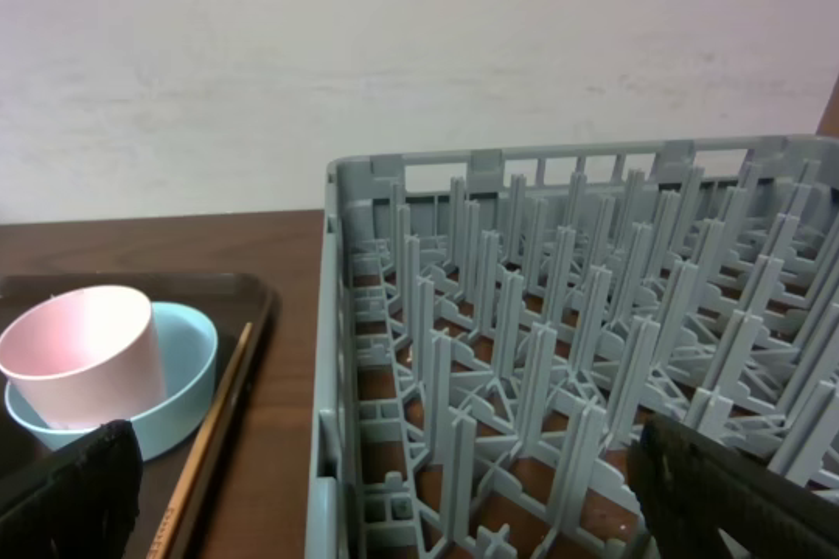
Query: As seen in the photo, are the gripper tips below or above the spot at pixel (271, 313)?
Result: below
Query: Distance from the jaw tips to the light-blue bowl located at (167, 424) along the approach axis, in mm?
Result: 146 mm
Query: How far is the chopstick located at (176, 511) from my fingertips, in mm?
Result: 208 mm
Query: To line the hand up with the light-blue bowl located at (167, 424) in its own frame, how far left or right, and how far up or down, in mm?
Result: 117 mm left; 118 mm down
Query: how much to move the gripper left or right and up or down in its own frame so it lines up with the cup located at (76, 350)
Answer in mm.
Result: 175 mm left; 88 mm down
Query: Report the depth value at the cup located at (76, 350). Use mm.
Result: 290 mm
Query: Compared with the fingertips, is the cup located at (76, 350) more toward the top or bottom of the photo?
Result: top
